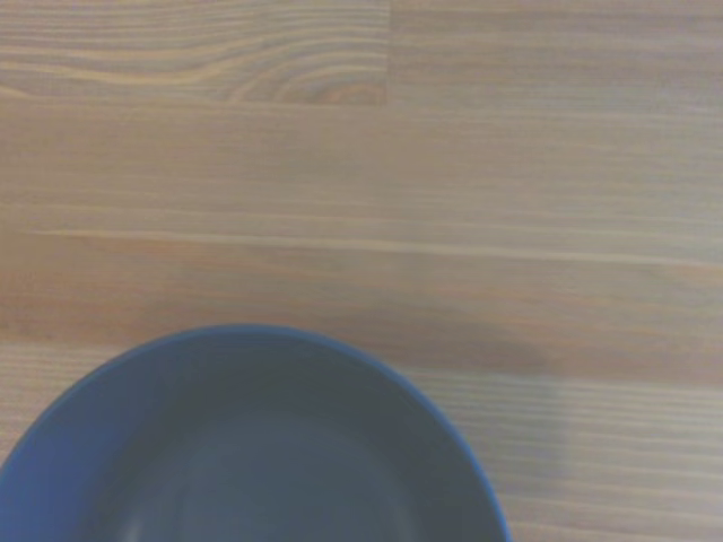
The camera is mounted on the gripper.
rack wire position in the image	can't see any rack wire
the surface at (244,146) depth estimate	0.22 m
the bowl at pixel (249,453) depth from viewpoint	0.20 m
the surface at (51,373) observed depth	0.21 m
